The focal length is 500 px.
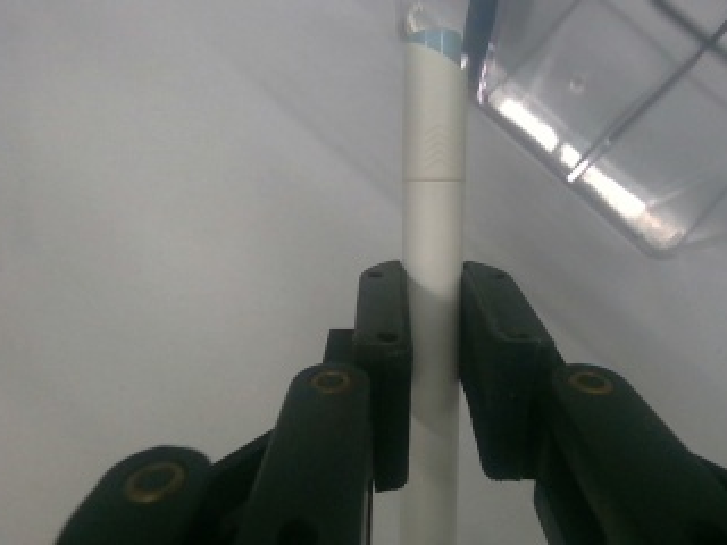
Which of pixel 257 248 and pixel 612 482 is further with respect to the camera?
pixel 257 248

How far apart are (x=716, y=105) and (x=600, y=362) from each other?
95 mm

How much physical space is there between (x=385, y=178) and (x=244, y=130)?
0.055 m

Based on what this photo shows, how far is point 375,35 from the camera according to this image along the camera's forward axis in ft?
0.582

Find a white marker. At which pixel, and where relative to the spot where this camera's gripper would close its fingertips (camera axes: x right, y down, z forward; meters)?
(432, 171), offset (-0.001, -0.023, -0.030)

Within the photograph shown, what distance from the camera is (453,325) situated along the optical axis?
8.7cm

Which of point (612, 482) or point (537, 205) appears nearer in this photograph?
point (612, 482)

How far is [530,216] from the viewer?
165mm

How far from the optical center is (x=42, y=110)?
0.190 meters

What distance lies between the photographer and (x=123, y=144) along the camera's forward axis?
0.185 meters

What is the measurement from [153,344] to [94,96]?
3.80 inches

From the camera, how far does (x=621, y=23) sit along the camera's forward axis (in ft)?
0.547

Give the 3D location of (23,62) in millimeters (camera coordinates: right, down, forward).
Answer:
(-131, -81, 193)

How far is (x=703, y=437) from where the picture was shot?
0.498 feet

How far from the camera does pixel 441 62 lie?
8.1cm

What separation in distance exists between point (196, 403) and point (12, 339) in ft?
0.241

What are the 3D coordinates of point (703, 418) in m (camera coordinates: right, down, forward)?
(0.108, 0.047, 0.152)

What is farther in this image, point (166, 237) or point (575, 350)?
point (166, 237)

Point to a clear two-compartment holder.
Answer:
[634, 126]
